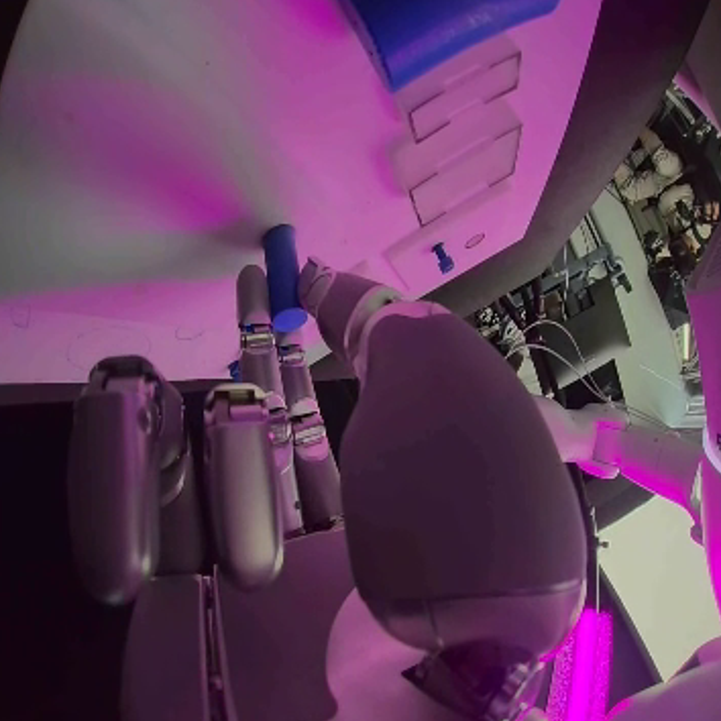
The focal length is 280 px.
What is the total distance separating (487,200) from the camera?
0.185 metres

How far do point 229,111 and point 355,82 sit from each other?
47 millimetres

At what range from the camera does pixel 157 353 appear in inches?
7.39

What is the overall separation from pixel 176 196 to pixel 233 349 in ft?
0.557

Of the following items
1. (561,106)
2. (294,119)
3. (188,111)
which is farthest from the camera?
(561,106)

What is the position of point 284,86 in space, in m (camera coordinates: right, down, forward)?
(-0.026, -0.077, 0.075)

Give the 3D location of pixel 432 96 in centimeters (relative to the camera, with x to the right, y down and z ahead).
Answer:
(3.1, -8.8, 9.2)

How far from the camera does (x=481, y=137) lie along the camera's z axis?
111 mm

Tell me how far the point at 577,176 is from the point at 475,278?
0.663ft

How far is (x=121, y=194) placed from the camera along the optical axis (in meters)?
0.073

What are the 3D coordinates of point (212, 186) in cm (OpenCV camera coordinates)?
(-6.1, -5.9, 9.6)

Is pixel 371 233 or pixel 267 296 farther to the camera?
pixel 371 233

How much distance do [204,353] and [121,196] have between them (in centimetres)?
16.8

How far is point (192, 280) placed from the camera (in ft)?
0.446

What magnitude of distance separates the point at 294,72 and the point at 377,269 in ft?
0.527

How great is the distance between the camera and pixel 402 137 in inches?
4.62

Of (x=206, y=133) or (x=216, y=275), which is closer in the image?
(x=206, y=133)

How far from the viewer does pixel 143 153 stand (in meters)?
0.067

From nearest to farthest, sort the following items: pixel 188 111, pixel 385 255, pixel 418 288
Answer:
pixel 188 111, pixel 385 255, pixel 418 288

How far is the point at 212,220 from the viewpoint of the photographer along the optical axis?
0.111 m

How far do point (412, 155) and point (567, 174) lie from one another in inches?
9.10

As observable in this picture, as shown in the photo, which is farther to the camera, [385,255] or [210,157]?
[385,255]

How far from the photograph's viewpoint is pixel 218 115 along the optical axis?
7.2 cm
